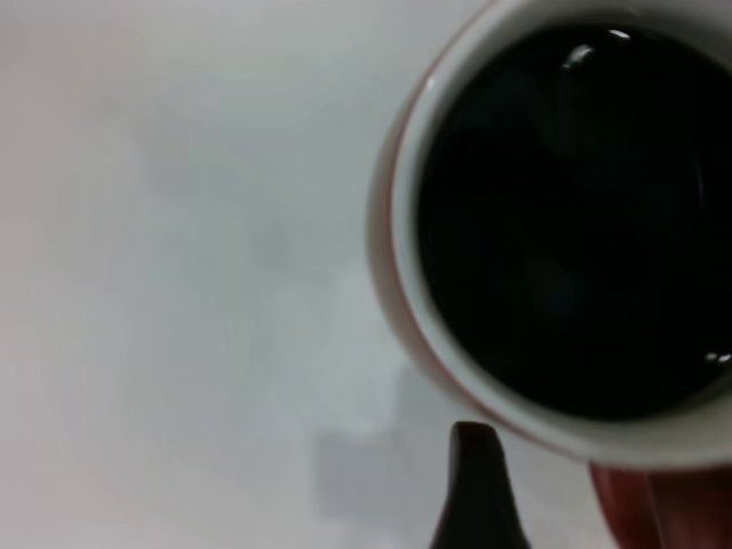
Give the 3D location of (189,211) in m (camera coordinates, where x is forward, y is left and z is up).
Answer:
(0.234, 0.057, 0.023)

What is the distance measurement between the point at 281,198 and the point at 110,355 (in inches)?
3.11

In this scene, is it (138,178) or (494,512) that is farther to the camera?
(138,178)

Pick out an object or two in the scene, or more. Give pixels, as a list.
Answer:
- handle [658,509]

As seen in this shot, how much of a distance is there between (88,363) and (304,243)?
84mm

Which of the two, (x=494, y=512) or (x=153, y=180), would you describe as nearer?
(x=494, y=512)

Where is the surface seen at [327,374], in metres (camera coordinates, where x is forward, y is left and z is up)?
(0.233, 0.011, -0.032)

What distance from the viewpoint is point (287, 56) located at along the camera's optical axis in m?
0.230

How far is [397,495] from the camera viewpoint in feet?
0.763

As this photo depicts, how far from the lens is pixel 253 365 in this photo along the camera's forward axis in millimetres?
234

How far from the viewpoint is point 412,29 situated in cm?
22.7

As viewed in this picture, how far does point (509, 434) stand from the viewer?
231mm

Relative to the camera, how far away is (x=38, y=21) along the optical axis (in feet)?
0.769

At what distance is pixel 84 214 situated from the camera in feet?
0.775

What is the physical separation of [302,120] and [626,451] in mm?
147

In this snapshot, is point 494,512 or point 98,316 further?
point 98,316

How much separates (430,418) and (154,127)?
134 millimetres

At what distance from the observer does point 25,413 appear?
240mm
